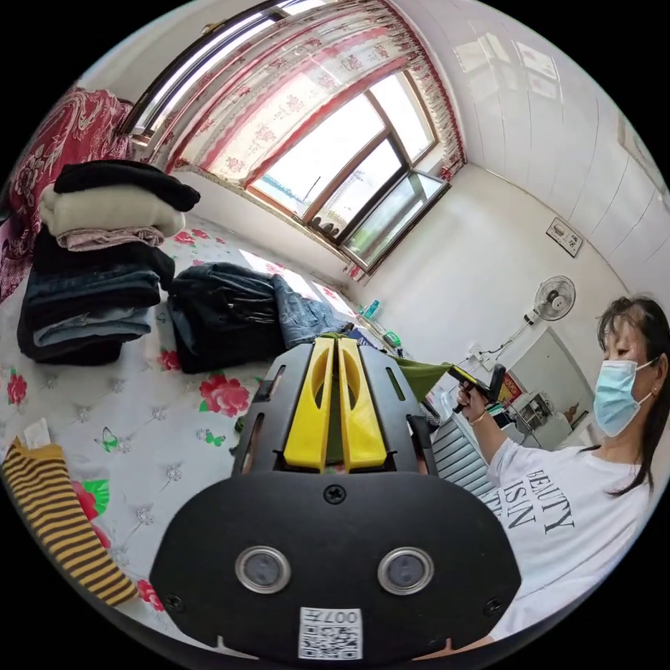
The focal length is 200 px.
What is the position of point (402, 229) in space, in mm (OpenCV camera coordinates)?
(796, -1259, 2124)

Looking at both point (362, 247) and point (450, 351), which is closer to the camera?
point (450, 351)

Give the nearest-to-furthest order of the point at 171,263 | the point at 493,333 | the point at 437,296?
the point at 171,263 < the point at 493,333 < the point at 437,296

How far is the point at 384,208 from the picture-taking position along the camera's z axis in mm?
2421

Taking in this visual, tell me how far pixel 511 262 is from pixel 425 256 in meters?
1.09

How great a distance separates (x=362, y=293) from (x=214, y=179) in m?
2.23

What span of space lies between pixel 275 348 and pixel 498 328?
2289 millimetres

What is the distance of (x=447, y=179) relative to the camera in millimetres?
2003

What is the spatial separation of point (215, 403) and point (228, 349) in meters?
0.18

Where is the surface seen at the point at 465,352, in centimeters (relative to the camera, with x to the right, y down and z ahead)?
(148.8, 19.4, 199.8)

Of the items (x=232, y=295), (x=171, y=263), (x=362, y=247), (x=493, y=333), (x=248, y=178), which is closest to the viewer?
(x=171, y=263)

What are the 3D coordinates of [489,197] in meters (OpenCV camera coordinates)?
(2.006, -1.815, 1.788)

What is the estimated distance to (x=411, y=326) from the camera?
7.965 ft

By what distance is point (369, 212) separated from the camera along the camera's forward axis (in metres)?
2.39

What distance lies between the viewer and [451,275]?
2127 mm

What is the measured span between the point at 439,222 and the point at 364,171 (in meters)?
1.17

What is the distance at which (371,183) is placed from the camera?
2193 millimetres

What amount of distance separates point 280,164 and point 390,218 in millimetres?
1683

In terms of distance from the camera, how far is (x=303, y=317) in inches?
34.02

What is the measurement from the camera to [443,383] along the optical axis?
7.045ft

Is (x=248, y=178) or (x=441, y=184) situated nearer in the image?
(x=248, y=178)

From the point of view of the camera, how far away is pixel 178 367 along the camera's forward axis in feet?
1.70

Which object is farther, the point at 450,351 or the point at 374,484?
the point at 450,351
